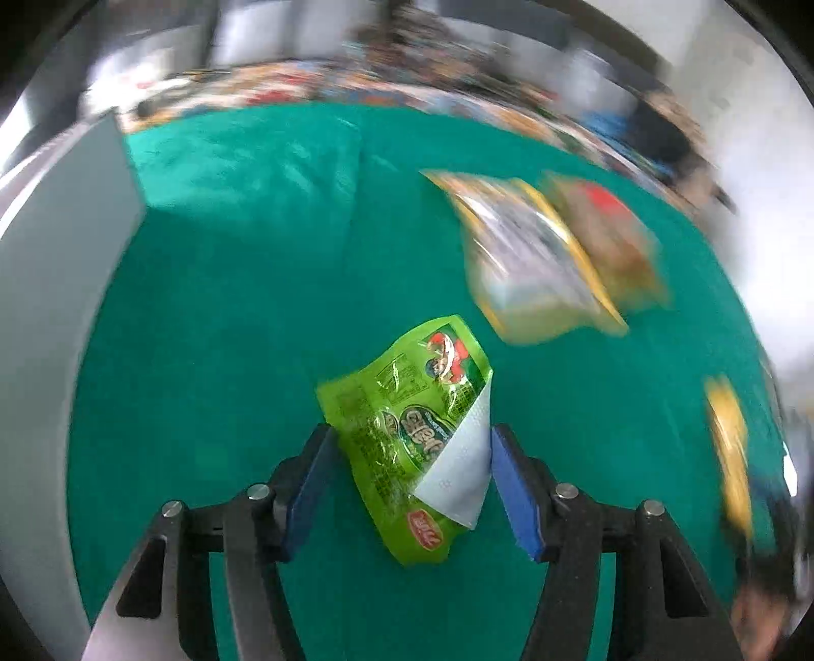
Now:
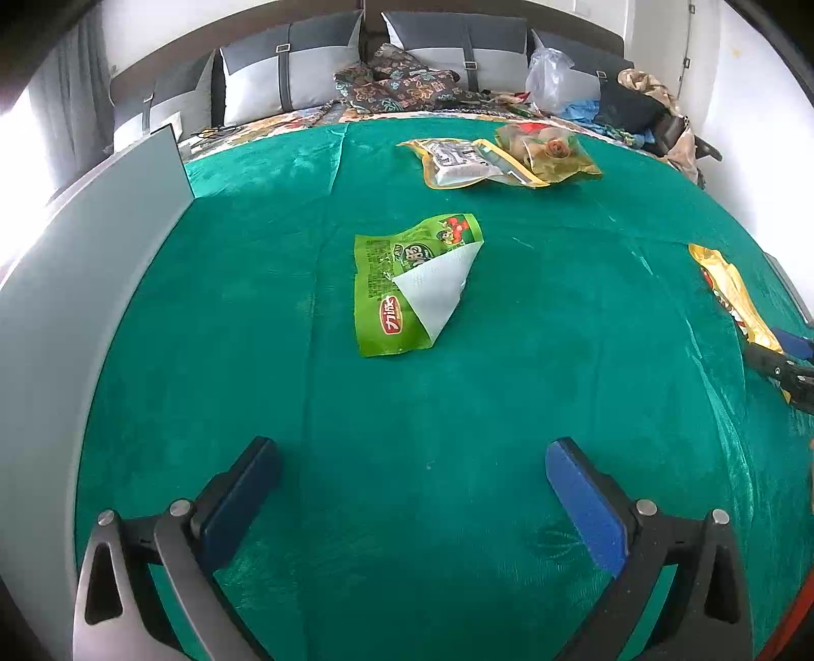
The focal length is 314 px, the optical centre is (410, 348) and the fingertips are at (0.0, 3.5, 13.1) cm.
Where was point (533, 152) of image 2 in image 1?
[608, 255]
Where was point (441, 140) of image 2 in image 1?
[488, 186]
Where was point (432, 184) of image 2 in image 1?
[488, 300]
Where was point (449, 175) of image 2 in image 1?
[518, 296]
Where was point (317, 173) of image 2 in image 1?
[317, 206]
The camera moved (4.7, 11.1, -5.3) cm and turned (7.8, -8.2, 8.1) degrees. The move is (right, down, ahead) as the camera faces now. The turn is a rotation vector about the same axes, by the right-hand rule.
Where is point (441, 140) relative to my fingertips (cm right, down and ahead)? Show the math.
Same point in image 1: (488, 186)
Lens distortion: too large to triangulate
Depth by eye ≈ 25.3 cm
Right of the camera ≈ 2.9 cm
Down from the camera ≈ -20.1 cm
From the fingertips = (right, down, depth) - fingertips = (2.9, -20.1, 25.3) - (0.0, 3.5, 13.1) = (2.9, -23.6, 12.2) cm
If I closed now, would that point be between the fingertips? no
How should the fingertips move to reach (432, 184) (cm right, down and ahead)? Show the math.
Same point in image 1: (488, 300)
Lens distortion: too large to triangulate
Depth by eye ≈ 21.7 cm
Right of the camera ≈ 1.7 cm
Down from the camera ≈ -12.6 cm
From the fingertips = (right, down, depth) - fingertips = (1.7, -12.6, 21.7) - (0.0, 3.5, 13.1) = (1.7, -16.1, 8.6) cm
If I closed now, would that point be between the fingertips? no
